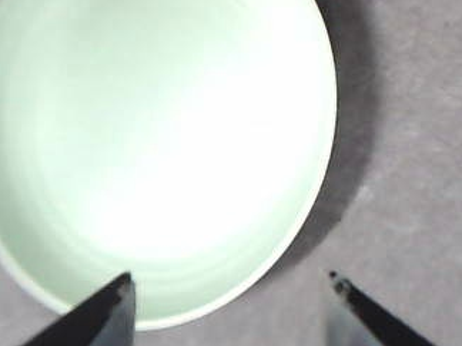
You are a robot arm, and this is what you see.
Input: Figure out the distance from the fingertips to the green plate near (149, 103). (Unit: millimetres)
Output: 203mm.
